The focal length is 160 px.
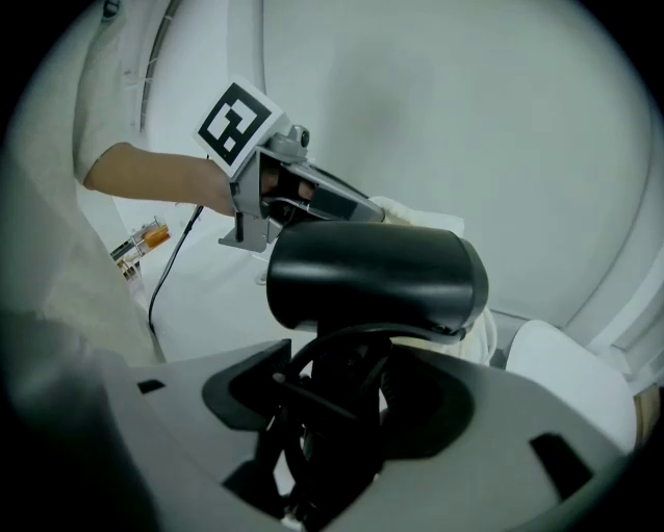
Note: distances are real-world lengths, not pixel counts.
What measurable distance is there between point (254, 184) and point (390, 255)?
0.403 ft

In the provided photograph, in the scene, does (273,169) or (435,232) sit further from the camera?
(273,169)

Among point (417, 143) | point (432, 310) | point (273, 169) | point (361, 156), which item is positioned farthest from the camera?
point (361, 156)

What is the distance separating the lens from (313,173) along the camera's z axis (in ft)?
0.418

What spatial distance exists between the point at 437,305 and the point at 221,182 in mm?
225

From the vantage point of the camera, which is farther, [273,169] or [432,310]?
[273,169]

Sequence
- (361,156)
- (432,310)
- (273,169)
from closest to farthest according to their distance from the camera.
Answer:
(432,310) → (273,169) → (361,156)

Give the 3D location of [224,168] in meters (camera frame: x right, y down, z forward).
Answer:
(-0.093, -0.084, 0.107)

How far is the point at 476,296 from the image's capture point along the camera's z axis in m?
0.086

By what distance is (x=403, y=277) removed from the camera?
8.6 centimetres

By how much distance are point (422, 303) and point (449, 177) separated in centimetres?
49.0

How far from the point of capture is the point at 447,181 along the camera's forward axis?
0.370m

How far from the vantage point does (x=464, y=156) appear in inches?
11.95

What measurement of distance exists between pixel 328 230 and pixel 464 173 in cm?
50.7

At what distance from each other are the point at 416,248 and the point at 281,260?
0.085 m

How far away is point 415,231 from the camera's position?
98 millimetres

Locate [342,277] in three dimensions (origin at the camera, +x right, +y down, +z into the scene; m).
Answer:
(0.006, 0.007, 0.091)

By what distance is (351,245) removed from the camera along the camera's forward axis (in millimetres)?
94

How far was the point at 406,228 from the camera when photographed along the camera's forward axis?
0.100 meters

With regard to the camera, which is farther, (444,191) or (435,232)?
(444,191)

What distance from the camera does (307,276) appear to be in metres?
0.093

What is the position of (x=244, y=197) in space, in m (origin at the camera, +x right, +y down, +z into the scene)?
(-0.080, -0.062, 0.126)
